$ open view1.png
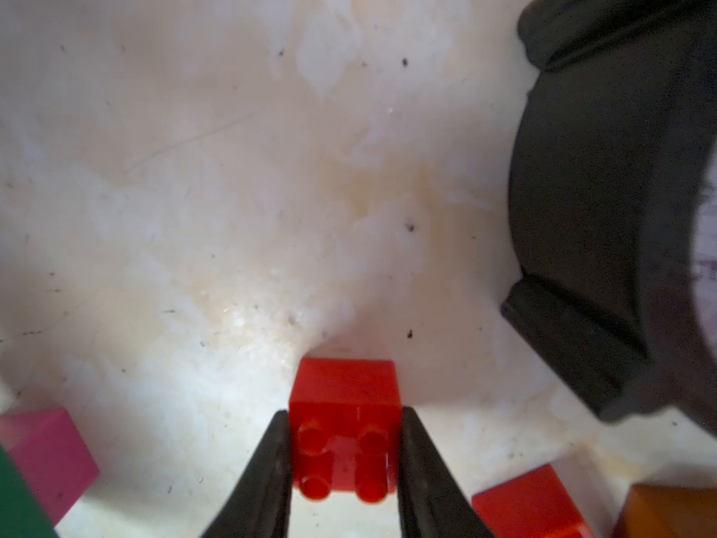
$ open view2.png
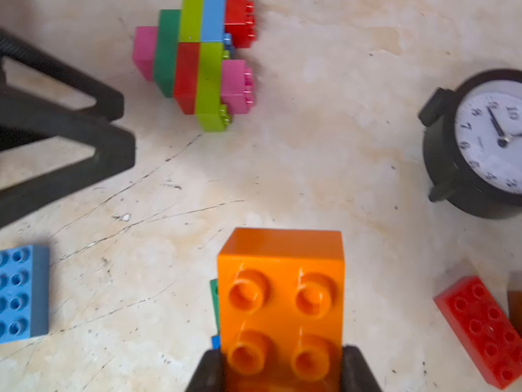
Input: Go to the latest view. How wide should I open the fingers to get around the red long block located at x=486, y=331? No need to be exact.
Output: Around 0.04 m, I'd say.
